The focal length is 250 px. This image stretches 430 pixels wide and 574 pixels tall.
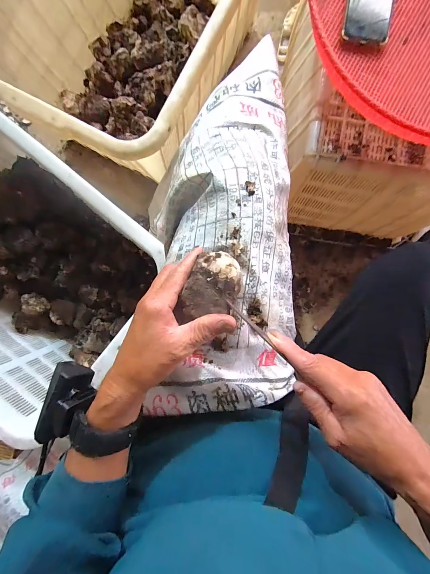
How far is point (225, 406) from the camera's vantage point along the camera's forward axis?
0.930 feet

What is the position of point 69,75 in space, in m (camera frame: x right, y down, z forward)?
(-0.387, -0.563, 0.674)

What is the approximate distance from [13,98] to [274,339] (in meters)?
0.60

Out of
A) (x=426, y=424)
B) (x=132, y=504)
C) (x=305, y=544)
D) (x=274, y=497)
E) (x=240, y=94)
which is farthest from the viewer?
(x=426, y=424)

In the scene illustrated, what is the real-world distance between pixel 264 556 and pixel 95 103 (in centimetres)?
89.8

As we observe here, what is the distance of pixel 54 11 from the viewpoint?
580mm

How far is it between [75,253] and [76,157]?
0.978 feet

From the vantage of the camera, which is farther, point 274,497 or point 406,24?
point 406,24

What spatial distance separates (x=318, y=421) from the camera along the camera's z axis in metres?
0.22

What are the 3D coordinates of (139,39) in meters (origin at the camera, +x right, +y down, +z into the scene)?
(-0.200, -0.653, 0.669)

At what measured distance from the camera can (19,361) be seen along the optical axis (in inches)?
22.66

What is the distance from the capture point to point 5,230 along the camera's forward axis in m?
0.58

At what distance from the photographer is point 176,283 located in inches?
9.38

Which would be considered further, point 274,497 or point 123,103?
point 123,103

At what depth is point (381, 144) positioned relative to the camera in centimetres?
43.4

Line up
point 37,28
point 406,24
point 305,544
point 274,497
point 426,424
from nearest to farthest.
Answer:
point 305,544, point 274,497, point 406,24, point 37,28, point 426,424

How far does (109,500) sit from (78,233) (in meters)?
0.62

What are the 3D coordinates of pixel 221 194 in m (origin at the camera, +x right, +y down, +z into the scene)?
(0.007, -0.103, 0.283)

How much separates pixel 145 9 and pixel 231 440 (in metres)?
1.04

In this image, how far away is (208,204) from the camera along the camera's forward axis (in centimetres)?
29.2

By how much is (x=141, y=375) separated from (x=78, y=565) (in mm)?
155

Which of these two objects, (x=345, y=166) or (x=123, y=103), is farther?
(x=123, y=103)

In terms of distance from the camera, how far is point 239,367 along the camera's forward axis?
1.043 feet
